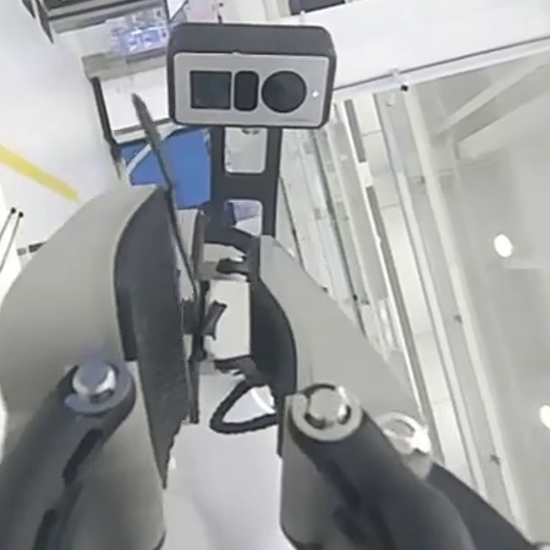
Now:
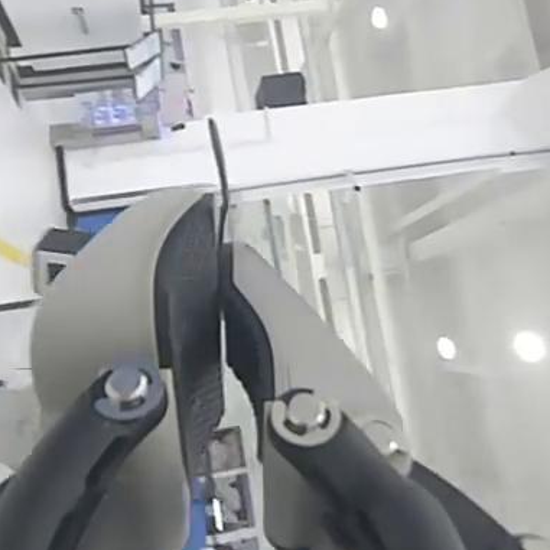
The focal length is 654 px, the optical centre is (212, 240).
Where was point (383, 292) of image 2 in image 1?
[436, 193]
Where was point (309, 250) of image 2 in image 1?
[354, 159]
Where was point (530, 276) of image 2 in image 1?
out of view
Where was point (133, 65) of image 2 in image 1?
out of view
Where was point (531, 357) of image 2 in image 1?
out of view
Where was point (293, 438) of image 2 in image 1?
on the gripper
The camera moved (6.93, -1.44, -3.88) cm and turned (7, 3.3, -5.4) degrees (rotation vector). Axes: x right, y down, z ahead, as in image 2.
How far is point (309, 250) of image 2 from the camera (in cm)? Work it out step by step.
Match in image 1: (354, 159)
Lens distortion: small
Without the rotation = (354, 159) rotated by (-7, -3.3, 5.4) degrees = (317, 251)
Parallax in x = 317 - 309 = 8 px, too small to triangulate
Depth by eye ≈ 548.8 cm
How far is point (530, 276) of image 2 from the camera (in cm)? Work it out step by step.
Match in image 1: out of view, so can't triangulate
Depth by eye ≈ 352.5 cm
